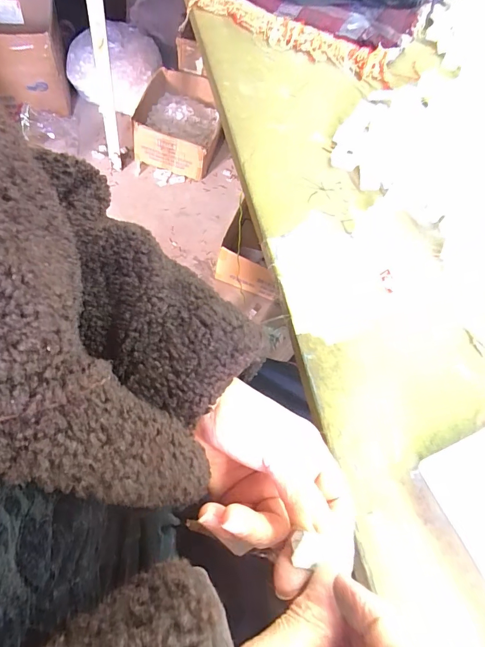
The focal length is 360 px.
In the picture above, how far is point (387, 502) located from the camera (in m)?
0.27

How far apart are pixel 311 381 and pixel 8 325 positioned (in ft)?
0.74

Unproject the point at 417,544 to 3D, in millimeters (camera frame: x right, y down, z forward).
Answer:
(109, 142, 256)

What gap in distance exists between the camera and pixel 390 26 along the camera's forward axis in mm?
485

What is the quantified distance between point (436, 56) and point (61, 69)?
130.3 centimetres

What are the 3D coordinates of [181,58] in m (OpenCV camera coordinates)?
(-0.228, -0.950, 1.251)

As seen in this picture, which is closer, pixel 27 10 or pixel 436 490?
pixel 436 490

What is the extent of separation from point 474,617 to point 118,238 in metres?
0.32

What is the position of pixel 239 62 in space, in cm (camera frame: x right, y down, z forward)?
(-0.8, -32.5, 44.2)

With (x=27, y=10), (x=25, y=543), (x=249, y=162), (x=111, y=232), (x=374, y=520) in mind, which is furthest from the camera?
(x=27, y=10)

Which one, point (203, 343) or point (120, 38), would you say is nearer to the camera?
point (203, 343)

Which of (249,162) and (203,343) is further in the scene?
(249,162)

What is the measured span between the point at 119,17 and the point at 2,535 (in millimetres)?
1765

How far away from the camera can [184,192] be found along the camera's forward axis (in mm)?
1299

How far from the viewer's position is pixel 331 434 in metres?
0.28

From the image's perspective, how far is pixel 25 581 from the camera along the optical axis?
0.414 ft

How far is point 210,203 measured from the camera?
4.246 feet

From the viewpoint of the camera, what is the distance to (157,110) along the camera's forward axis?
1.35 m

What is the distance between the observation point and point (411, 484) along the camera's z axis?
273 mm

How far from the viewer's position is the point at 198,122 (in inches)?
52.09

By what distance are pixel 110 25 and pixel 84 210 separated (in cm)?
162.9

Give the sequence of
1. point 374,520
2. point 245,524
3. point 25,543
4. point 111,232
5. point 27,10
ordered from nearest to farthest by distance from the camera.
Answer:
point 25,543 → point 245,524 → point 111,232 → point 374,520 → point 27,10

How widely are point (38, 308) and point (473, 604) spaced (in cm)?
30.1
